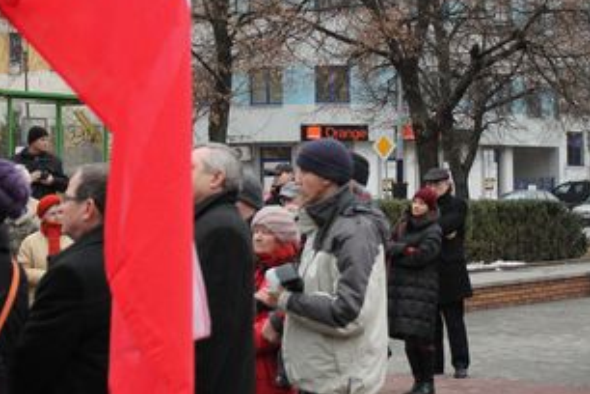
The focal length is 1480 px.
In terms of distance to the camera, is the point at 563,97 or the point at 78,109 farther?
the point at 563,97

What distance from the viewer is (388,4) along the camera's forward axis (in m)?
26.8

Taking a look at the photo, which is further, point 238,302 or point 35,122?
point 35,122

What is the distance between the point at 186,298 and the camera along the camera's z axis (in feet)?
12.3

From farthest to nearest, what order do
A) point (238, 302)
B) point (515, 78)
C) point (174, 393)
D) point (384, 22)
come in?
1. point (515, 78)
2. point (384, 22)
3. point (238, 302)
4. point (174, 393)

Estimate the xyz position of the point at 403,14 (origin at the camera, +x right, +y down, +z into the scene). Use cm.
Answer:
(199, -332, 2691)

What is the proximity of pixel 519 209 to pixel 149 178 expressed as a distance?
25.3 metres

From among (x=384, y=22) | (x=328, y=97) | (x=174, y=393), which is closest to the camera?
(x=174, y=393)

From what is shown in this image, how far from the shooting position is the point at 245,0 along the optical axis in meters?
27.2

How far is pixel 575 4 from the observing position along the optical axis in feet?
91.0

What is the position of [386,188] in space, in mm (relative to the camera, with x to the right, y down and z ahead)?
(2997, -285, 48432)

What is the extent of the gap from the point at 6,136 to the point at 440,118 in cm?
1262

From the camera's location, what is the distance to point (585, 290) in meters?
23.2

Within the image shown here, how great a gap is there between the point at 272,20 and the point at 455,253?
1280cm

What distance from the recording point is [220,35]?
25.3m

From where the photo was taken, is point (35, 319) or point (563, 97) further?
point (563, 97)

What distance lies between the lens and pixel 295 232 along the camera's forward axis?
7.37 meters

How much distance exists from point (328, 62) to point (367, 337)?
76.3 ft

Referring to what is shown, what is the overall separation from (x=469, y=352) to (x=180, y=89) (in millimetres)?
11832

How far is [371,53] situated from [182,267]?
23413 millimetres

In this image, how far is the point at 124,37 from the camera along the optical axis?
154 inches

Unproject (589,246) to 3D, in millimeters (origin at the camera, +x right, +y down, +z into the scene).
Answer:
(6468, 1082, 32512)

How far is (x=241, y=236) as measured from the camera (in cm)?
545
